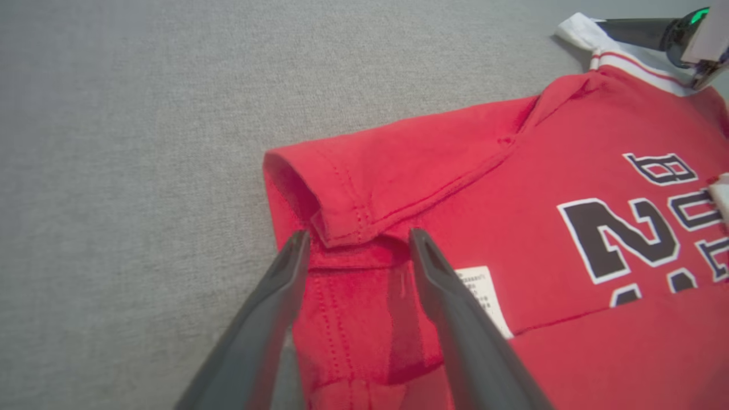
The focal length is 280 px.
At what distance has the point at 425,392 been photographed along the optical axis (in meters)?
0.10

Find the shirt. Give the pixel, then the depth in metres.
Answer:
[443,165], 0.138 metres

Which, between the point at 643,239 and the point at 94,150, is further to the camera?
the point at 643,239

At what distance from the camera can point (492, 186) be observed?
14.8 cm

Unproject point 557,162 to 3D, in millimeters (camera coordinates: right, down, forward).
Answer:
(116, -34, 165)

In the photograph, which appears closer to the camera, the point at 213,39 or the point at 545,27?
the point at 213,39

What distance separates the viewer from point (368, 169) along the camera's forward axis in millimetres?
118

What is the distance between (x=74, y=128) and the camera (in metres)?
0.12

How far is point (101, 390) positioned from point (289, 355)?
59mm

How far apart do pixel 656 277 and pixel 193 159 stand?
244 mm

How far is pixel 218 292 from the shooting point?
10.1cm

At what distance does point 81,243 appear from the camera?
0.325 ft

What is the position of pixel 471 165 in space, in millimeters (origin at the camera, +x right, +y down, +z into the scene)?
(55, -28, 143)

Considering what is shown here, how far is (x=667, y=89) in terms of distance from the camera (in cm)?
22.3

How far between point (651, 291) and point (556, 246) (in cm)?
6.2

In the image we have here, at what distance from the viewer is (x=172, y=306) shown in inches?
3.80

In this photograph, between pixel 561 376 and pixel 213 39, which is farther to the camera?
pixel 213 39

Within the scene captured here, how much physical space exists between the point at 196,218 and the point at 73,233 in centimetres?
4.4
